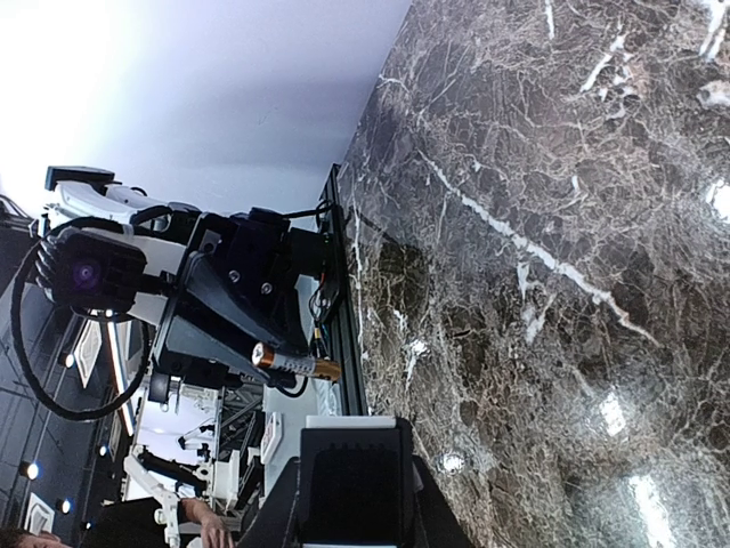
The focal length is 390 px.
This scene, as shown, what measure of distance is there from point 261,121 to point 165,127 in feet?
0.57

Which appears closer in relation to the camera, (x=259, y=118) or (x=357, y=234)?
(x=357, y=234)

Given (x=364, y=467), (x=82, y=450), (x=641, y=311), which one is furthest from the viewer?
(x=82, y=450)

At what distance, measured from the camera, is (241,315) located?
17.3 cm

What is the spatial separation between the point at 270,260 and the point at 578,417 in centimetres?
18.3

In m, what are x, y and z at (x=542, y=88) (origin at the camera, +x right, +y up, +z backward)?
(0.111, 0.110, -0.195)

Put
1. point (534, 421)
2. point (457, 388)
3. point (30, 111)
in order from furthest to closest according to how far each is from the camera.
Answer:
point (30, 111)
point (457, 388)
point (534, 421)

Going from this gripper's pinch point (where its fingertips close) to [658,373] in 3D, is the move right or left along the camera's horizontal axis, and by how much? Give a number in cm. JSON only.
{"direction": "right", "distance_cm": 10.9}

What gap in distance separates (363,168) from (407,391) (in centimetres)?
32.4

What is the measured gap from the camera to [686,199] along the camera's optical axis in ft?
0.35

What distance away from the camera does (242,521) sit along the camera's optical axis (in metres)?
0.94

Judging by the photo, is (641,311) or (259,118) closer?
(641,311)

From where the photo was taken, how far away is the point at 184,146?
626mm

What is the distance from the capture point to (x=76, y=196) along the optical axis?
0.36 m

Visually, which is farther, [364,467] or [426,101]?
[426,101]

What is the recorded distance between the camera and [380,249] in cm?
39.3

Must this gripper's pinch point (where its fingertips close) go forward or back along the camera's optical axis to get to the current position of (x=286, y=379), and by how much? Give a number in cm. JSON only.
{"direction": "forward", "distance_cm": 6.9}

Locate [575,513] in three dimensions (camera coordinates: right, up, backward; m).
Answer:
(0.091, -0.097, -0.122)

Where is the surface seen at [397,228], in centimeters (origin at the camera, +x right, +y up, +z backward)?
(4.0, 4.3, -36.0)

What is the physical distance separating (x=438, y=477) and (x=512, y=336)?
0.10 metres

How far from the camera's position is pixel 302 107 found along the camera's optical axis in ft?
1.97

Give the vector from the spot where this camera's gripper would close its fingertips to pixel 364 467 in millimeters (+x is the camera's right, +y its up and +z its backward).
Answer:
(2, 15, 24)

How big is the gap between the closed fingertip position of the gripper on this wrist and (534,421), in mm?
109

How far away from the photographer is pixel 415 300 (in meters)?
0.30

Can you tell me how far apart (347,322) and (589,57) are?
35.6 cm

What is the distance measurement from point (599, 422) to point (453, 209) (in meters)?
0.18

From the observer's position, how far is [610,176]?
0.14 m
